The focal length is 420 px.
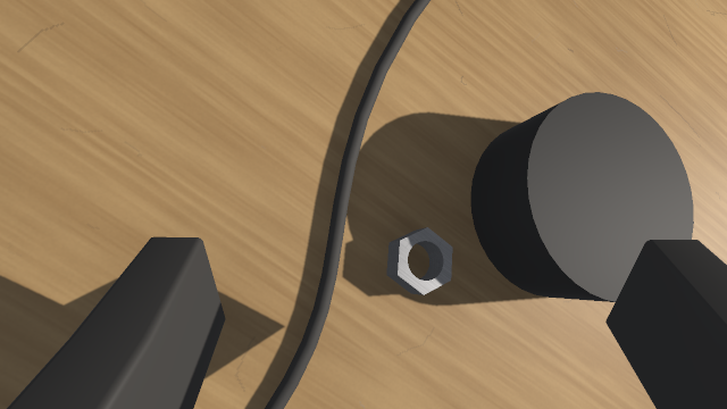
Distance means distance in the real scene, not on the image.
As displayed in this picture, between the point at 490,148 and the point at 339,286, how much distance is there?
0.211ft

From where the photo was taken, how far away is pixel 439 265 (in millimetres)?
117

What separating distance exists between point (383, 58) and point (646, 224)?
0.291ft

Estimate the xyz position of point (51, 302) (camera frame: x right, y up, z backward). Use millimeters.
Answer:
(-70, -22, -94)

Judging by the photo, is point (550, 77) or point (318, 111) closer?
point (318, 111)

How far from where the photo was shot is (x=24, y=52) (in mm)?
100

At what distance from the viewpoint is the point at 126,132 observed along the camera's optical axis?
0.104 meters

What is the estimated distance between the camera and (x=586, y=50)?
15.7 cm

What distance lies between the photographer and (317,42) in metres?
0.123

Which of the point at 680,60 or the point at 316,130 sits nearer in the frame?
the point at 316,130

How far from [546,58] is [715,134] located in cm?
8.5

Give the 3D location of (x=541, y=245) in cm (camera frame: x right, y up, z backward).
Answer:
(4.5, -1.1, -10.6)

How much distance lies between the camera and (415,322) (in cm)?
11.9

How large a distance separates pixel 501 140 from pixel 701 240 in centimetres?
9.8

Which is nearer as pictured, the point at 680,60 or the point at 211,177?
the point at 211,177

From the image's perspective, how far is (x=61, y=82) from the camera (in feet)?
0.332

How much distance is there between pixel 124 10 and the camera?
0.108m

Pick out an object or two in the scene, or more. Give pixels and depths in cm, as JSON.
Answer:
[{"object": "cap", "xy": [579, 197], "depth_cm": 11.0}, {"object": "nut", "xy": [435, 256], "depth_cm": 11.9}]
